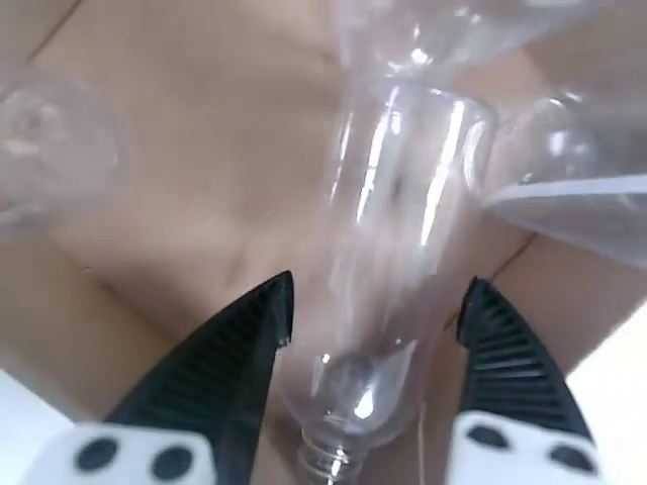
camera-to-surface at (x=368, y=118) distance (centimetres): 15
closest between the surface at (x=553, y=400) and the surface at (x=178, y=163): surface at (x=553, y=400)
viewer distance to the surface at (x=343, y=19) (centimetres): 15
